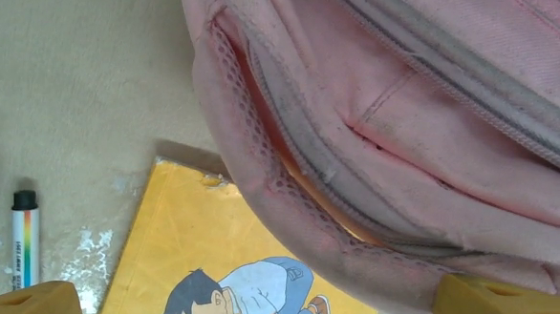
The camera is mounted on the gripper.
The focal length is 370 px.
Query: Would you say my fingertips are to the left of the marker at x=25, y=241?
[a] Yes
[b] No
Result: b
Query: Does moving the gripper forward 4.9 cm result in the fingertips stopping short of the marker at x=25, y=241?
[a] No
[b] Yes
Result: b
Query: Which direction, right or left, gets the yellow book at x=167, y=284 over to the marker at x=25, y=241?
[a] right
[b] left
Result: b
